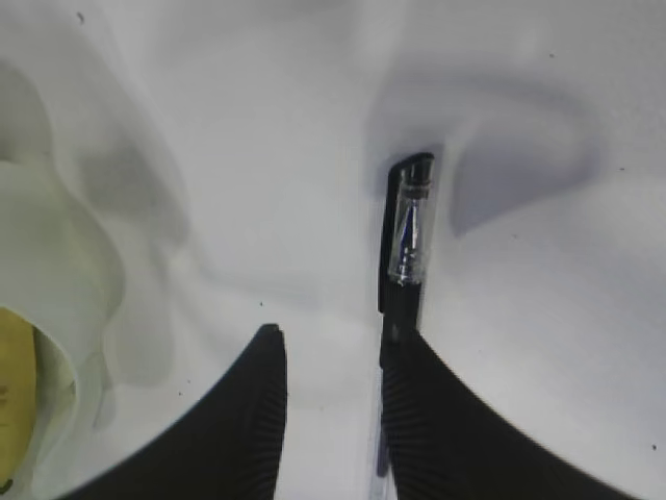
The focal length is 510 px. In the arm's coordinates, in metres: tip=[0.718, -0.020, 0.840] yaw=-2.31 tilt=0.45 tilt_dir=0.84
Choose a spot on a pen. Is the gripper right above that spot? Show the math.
Pen: pixel (405, 234)
Spot straight below the gripper: (382, 267)
Gap right in the image ≈ 0.006 m
Gap up in the image ≈ 0.011 m
Image right, in the arm's axes = (cos(yaw), sin(yaw)) = (cos(-2.31), sin(-2.31)) = (-0.674, -0.739)
Image up, in the arm's axes = (-sin(yaw), cos(yaw)) = (0.739, -0.674)
Move = gap right · image right + gap up · image up = 0.006 · (-0.674, -0.739) + 0.011 · (0.739, -0.674) = (0.004, -0.012) m
New position = tip + move = (0.718, -0.020) + (0.004, -0.012) = (0.722, -0.032) m
Length of the move = √(0.004² + (-0.012)²) = 0.013 m
Lined up (within 0.02 m)? 0.013 < 0.02, so yes
